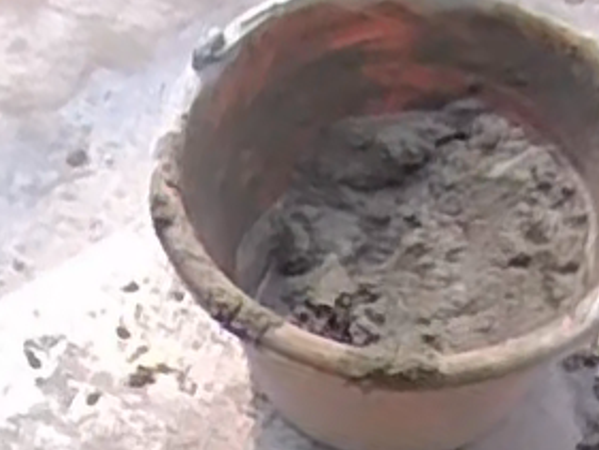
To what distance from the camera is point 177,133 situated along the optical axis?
0.662 m

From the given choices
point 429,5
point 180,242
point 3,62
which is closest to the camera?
point 180,242

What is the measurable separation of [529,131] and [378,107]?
3.80 inches

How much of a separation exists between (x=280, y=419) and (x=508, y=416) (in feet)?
0.471

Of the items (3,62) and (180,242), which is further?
(3,62)

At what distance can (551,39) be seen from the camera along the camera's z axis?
0.734m

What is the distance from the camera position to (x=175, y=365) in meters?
0.792

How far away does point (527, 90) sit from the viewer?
730 millimetres

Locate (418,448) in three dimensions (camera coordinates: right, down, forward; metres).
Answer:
(0.075, 0.141, 0.763)

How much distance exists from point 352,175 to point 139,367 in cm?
18.5

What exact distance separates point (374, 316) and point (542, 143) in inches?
5.65

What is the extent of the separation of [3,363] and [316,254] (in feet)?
0.717

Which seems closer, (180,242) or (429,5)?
(180,242)

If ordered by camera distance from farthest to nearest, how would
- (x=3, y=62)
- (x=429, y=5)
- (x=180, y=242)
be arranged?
(x=3, y=62) → (x=429, y=5) → (x=180, y=242)

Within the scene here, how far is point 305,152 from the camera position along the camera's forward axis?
2.514ft

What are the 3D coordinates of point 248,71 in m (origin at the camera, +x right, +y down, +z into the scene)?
(-0.029, -0.088, 0.723)

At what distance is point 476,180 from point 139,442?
262 mm

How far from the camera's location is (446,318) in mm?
712

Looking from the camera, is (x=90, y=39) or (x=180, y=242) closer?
(x=180, y=242)

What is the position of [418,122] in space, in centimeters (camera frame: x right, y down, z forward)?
(7.4, -6.3, 76.3)

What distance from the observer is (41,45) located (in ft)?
3.425

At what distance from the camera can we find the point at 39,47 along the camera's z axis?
1.039 m

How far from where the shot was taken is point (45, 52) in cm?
103.4
